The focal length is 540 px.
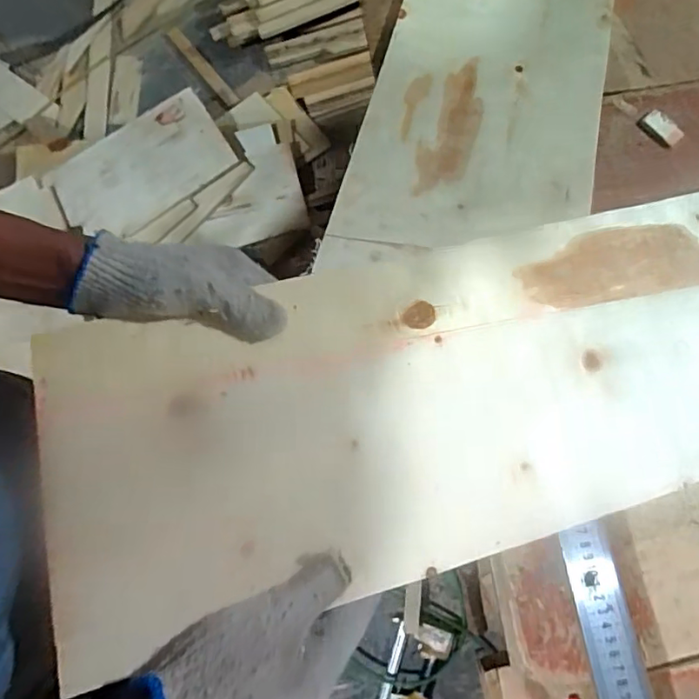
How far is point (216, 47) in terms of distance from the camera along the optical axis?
1.488 metres

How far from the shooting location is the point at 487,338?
43.3 centimetres

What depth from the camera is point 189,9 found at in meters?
1.506

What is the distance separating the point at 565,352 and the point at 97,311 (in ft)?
1.174

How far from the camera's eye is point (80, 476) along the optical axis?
0.383m

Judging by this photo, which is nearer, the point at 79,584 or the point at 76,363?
the point at 79,584

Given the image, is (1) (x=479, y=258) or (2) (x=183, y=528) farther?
(1) (x=479, y=258)

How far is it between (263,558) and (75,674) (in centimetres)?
11.2

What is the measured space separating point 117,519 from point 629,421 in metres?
0.382

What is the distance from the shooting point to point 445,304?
1.425ft

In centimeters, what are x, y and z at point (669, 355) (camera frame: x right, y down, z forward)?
(28.0, 0.5, 44.1)

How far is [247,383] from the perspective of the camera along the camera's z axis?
41.0 cm

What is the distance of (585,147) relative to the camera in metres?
0.519

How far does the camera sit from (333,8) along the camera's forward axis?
1.343 meters

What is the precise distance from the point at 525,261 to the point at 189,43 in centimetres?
140.2

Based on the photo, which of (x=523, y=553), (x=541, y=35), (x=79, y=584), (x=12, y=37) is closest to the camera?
(x=79, y=584)

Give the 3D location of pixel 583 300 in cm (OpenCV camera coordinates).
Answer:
(20.5, -4.3, 44.6)

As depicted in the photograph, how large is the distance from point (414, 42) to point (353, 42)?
0.960 meters

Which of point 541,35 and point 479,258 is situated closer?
point 479,258

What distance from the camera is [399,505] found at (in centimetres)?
39.7

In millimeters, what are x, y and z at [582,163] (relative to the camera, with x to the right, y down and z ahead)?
(241, -192, 518)

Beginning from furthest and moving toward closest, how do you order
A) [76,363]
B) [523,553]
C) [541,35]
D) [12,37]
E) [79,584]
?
[12,37]
[541,35]
[523,553]
[76,363]
[79,584]

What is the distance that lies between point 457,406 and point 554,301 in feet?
0.414
